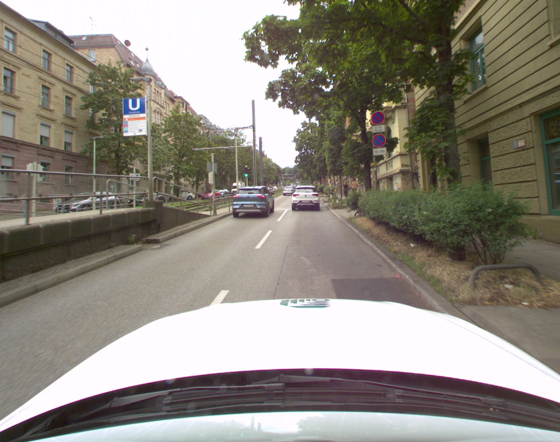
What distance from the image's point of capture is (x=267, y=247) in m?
7.72

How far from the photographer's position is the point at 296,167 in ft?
150

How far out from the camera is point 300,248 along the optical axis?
7.45 m

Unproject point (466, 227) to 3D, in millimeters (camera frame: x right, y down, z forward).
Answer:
(2411, 77, 3792)

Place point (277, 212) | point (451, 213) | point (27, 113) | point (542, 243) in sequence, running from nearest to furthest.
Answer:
point (451, 213) < point (542, 243) < point (277, 212) < point (27, 113)

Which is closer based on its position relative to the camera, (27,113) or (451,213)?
(451,213)

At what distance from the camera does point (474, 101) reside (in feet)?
28.3

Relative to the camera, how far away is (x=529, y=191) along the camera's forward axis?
22.2 ft

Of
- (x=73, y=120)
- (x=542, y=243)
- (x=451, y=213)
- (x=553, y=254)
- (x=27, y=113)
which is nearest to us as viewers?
(x=451, y=213)

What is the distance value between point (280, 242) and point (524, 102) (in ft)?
22.5

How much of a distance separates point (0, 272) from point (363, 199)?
26.6ft

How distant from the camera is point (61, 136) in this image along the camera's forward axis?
30063 millimetres

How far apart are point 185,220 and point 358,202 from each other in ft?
21.0

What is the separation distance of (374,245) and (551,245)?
11.5 ft

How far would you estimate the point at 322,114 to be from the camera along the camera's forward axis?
12.2 meters

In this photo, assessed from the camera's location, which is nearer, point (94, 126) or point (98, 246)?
point (98, 246)

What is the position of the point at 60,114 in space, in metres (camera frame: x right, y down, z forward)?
(-20.99, -10.23, 29.96)

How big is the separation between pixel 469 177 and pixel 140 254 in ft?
31.9

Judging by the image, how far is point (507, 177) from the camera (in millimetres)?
7469

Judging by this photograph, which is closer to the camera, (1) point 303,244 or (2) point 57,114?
(1) point 303,244

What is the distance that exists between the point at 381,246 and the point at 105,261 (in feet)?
18.7

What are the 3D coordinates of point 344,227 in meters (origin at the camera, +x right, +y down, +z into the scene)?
(2.37, 0.21, 10.97)

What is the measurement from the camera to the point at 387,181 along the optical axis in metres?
19.1
